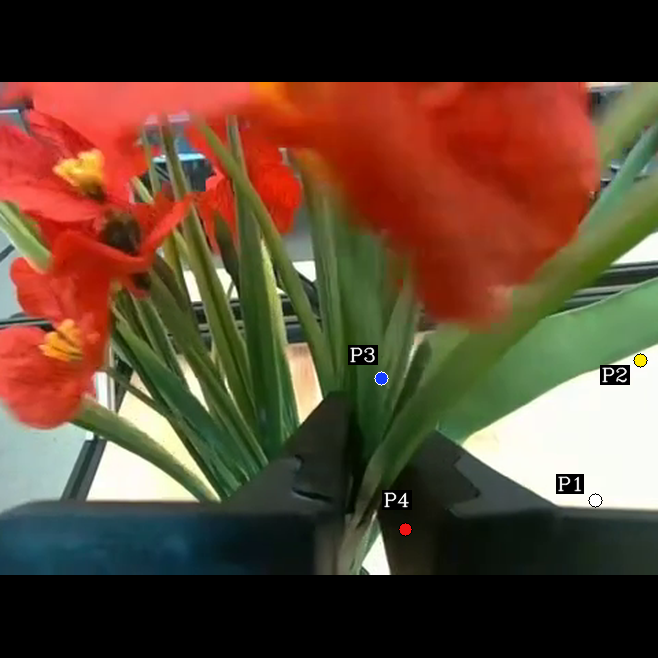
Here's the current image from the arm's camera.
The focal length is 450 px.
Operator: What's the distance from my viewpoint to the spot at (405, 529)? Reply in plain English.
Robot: Along the camera's viewing axis, the spot at (405, 529) is 7.4 centimeters out.
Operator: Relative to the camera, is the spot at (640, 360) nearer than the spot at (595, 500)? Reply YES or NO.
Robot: NO
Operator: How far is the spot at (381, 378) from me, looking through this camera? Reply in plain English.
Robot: The depth of the spot at (381, 378) is 8.9 centimeters.
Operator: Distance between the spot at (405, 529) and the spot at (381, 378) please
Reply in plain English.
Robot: Measured in 3D, the distance from the spot at (405, 529) to the spot at (381, 378) is 2.8 centimeters.
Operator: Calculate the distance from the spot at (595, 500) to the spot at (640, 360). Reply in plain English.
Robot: The distance from the spot at (595, 500) to the spot at (640, 360) is 18.7 centimeters.
